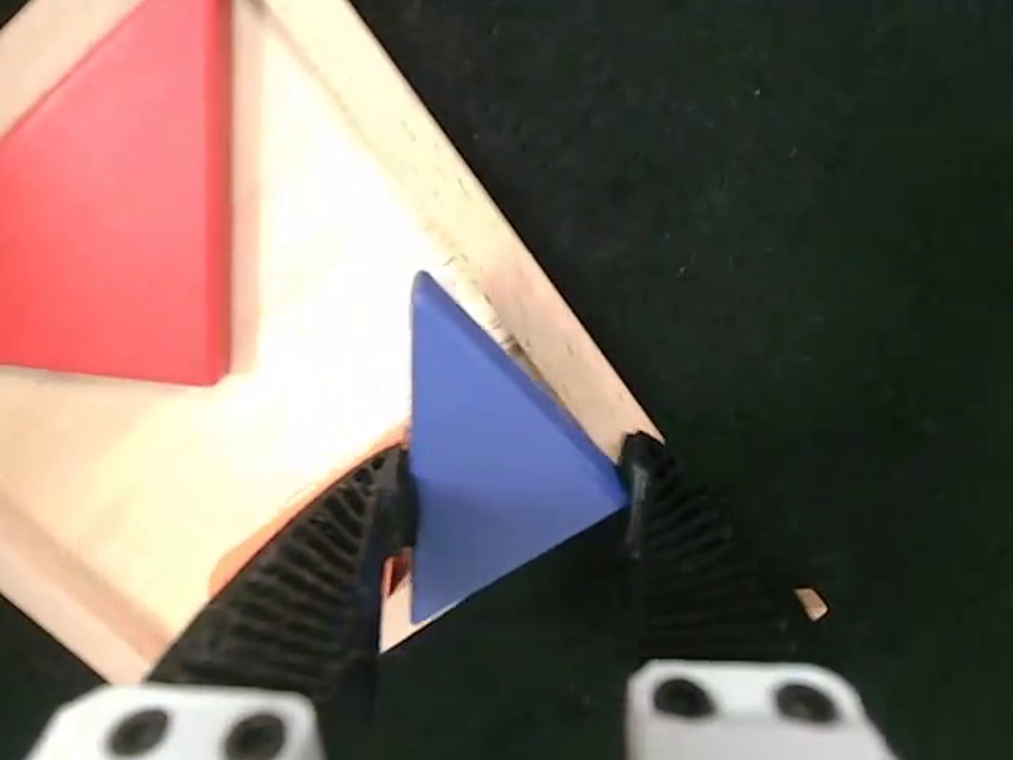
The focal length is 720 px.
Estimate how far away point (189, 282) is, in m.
0.123
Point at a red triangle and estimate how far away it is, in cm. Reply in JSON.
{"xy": [114, 170], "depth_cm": 11.5}
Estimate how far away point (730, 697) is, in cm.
7.6
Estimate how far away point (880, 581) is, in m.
0.161
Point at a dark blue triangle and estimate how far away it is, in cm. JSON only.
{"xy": [512, 478], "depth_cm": 12.1}
